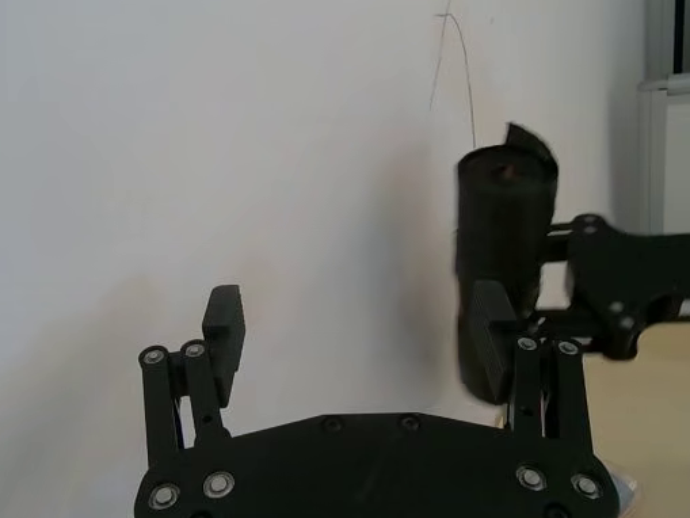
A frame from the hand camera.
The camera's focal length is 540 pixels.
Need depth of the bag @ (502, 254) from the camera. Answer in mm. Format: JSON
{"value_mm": 277}
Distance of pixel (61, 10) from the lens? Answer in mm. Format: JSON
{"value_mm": 162}
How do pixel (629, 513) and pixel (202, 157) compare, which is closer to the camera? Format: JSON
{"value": "pixel (202, 157)"}
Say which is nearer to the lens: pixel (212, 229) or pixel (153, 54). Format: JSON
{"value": "pixel (153, 54)"}
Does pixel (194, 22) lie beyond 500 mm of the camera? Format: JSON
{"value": false}
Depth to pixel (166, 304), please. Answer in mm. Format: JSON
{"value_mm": 203}
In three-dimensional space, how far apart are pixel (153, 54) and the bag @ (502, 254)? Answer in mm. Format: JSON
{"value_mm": 188}
